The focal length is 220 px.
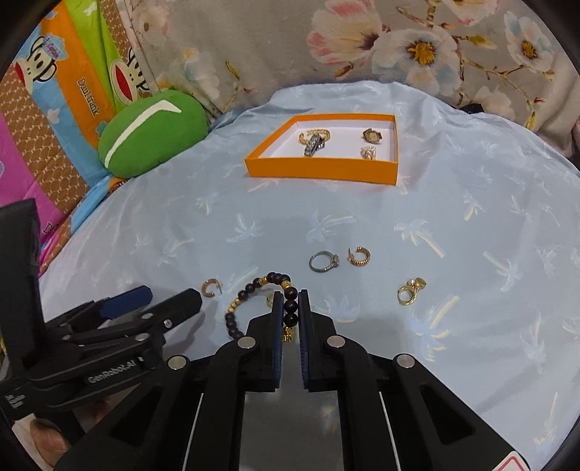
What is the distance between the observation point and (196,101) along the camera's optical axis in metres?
0.546

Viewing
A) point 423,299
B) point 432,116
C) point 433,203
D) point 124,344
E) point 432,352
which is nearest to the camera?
point 124,344

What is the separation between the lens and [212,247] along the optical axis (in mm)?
223

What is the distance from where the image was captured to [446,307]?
130 millimetres

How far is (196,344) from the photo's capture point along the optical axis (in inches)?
5.84

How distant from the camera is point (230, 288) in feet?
0.598

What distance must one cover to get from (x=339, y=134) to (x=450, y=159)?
20.2cm

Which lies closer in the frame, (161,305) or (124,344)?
(124,344)

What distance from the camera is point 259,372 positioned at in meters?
0.066

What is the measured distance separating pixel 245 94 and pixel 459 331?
0.672 metres

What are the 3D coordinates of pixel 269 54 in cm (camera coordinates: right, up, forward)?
(-5.4, 46.5, 40.3)

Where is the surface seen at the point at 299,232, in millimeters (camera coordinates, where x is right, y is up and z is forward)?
(8, 11, 215)

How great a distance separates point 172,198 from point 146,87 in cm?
55.4

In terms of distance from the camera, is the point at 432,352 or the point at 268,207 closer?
the point at 432,352

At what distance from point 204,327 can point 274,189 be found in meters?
0.188

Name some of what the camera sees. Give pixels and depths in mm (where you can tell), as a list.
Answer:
- gold clip earring (365, 261): 173 mm
- floral fabric wall (363, 47)
- green cushion (152, 132): 471 mm
- dark bead bracelet (250, 288)
- orange tray (319, 169): 266 mm
- gold chain bracelet (326, 134)

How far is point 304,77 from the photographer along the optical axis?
447mm

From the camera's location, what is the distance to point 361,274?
16.8 centimetres
